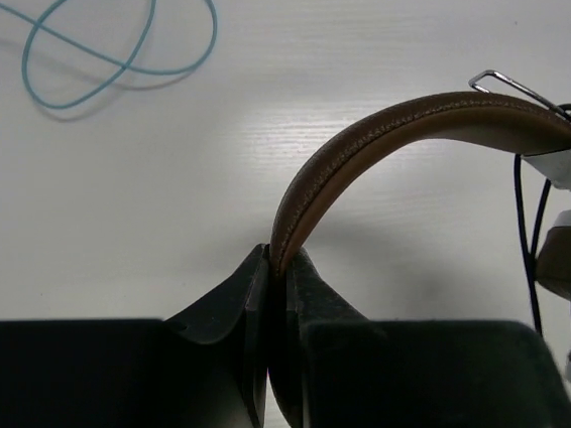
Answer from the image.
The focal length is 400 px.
[request] Could you tell me how far apart the spot at pixel 283,180 and the spot at pixel 382,65 really are?
[reply] 10.5 centimeters
[request] Tell me the distance from the viewpoint to the spot at pixel 9,40.
[reply] 23.4 centimeters
[request] Pick the farther one: the spot at pixel 432,150 or the spot at pixel 52,314.
[reply] the spot at pixel 432,150
